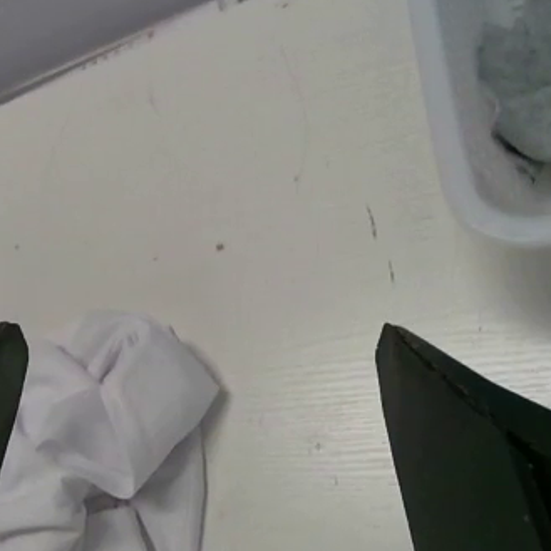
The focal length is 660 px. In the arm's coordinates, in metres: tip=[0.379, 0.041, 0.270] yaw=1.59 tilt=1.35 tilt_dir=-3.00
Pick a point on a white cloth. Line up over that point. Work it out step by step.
White cloth: at (91, 538)
Spot straight below the gripper: (443, 470)
Offset right in the image ≈ -0.209 m
Offset up in the image ≈ -0.032 m
Image right, in the arm's axes = (cos(yaw), sin(yaw)) = (cos(1.59), sin(1.59)) = (-0.019, 1.000)
Image up, in the arm's axes = (-sin(yaw), cos(yaw)) = (-1.000, -0.019)
Move = offset right × image right + offset up × image up = -0.209 × (-0.019, 1.000) + (-0.032) × (-1.000, -0.019) = (0.036, -0.208) m
Target = tip + move = (0.379, 0.041) + (0.036, -0.208) = (0.415, -0.167) m
Distance to move = √(0.036² + (-0.208)²) = 0.211 m
Lined up before the move (within 0.02 m)? 0.211 ≥ 0.02, so no
